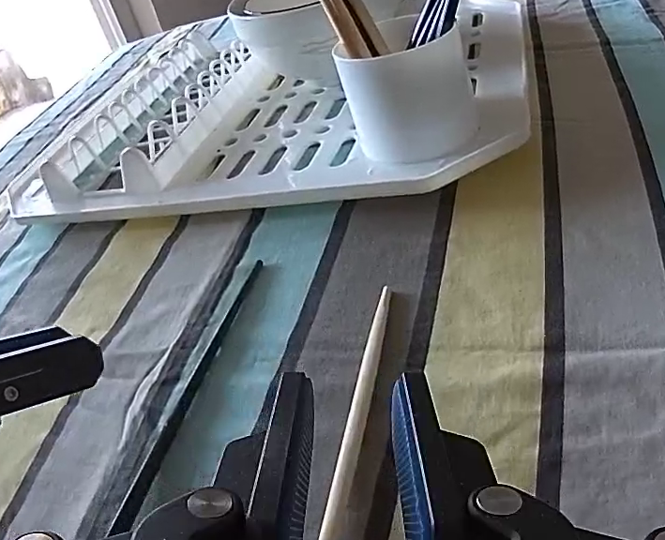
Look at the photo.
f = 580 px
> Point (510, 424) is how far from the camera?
18.3 cm
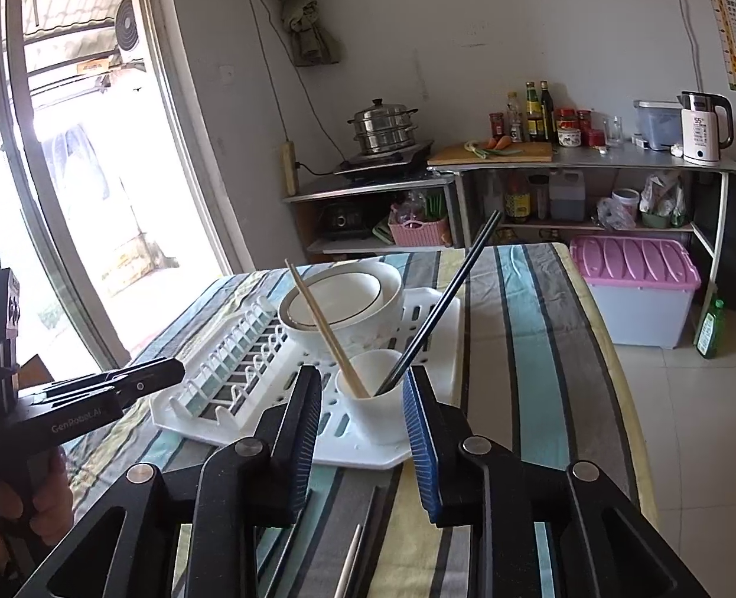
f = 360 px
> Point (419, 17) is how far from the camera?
125.4 cm
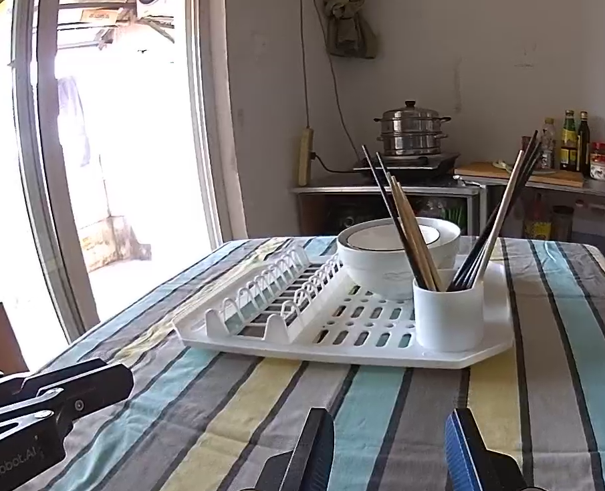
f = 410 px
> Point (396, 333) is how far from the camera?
41.0 cm
